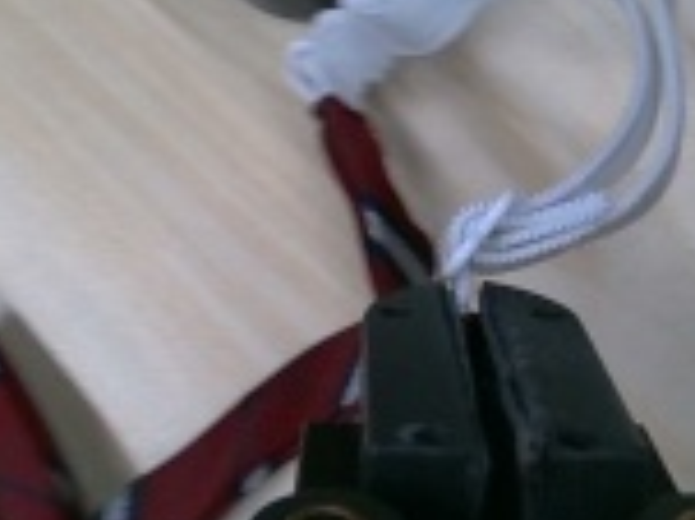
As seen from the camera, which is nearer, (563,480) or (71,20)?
(563,480)

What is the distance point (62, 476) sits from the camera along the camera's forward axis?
170 millimetres

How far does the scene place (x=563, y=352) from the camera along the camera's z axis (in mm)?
92

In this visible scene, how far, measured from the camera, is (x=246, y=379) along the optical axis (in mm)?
172

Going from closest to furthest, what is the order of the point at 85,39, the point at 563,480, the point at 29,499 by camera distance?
the point at 563,480, the point at 29,499, the point at 85,39

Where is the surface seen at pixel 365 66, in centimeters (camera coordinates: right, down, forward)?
(0.3, -3.3, 17.2)

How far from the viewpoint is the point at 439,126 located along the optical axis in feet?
0.573

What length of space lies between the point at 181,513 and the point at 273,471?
1.7cm

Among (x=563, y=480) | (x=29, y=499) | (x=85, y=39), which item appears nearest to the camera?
(x=563, y=480)

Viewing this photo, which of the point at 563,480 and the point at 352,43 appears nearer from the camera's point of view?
the point at 563,480

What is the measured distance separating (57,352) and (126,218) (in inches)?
1.05

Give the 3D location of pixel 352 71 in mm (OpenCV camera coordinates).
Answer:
(1, -32, 172)

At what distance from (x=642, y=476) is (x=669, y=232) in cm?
9.8

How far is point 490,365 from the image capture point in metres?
0.094

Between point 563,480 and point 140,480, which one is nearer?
point 563,480

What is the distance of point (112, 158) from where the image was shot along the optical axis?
0.184 m

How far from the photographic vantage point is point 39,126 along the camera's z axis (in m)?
0.188

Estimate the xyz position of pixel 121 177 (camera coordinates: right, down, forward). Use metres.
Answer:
(-0.041, -0.015, 0.183)

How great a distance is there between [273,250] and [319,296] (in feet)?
0.038

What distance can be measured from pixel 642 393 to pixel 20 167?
0.118 meters

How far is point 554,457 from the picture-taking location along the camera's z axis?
7.4 centimetres

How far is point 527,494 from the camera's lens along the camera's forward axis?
0.075m
